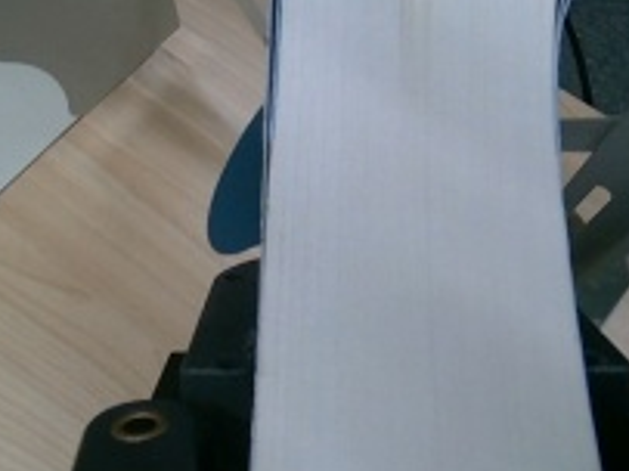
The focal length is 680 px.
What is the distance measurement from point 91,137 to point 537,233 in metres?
0.321

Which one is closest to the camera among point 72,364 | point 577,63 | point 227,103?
point 72,364

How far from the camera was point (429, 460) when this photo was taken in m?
0.067

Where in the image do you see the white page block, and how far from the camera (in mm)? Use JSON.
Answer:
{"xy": [416, 249], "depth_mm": 76}

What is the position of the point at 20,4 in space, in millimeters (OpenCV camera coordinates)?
(-115, -90, 266)

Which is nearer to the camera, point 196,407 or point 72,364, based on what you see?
point 196,407

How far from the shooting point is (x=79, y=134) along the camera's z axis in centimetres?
36.0

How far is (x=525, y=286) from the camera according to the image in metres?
0.075

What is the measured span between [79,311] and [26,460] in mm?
71

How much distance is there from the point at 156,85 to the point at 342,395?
330 mm

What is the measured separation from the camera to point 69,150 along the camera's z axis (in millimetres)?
357

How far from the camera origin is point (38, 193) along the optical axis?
348mm

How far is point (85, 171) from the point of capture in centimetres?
35.2

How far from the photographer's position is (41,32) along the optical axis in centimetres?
28.4

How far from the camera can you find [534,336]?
73mm

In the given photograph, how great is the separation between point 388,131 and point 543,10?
0.026 metres

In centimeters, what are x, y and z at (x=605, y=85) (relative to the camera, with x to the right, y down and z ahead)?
(49.1, -25.2, 113.7)

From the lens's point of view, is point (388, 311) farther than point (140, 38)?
No
